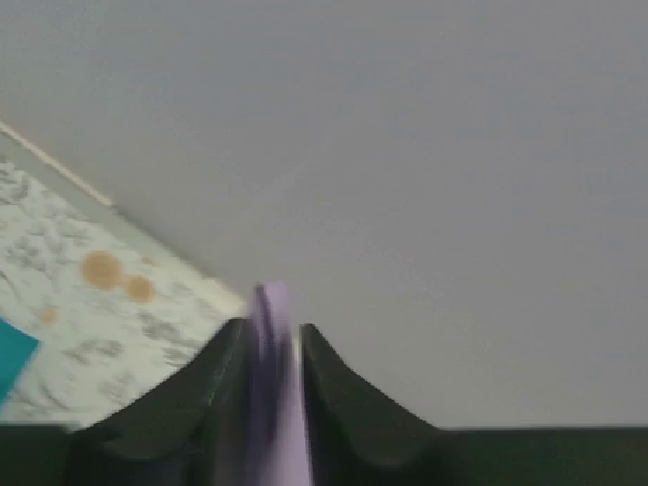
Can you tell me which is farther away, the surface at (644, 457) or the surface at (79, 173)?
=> The surface at (79, 173) is the farther one.
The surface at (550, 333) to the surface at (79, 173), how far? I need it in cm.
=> ~44.5 centimeters
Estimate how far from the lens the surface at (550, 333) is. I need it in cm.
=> 46.4 centimeters, roughly.
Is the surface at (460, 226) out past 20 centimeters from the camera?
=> Yes.
